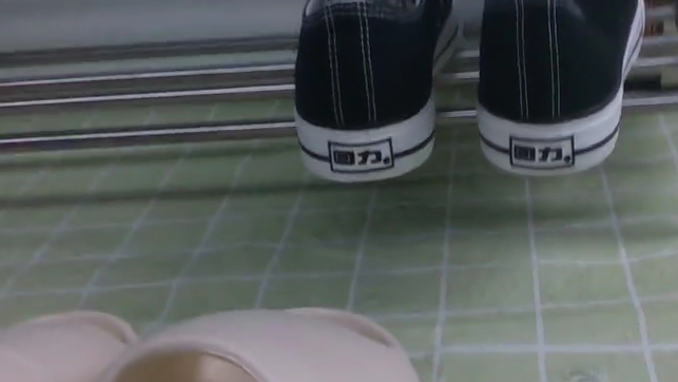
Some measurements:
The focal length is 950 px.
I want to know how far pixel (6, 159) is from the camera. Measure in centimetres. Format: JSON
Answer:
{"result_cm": 74.6}
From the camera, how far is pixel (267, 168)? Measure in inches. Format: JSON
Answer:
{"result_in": 26.3}
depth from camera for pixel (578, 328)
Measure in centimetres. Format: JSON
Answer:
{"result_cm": 44.4}
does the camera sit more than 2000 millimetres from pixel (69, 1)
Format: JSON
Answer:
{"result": false}
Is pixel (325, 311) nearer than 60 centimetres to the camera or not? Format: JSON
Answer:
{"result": true}
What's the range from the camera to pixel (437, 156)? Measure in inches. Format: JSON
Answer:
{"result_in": 25.2}
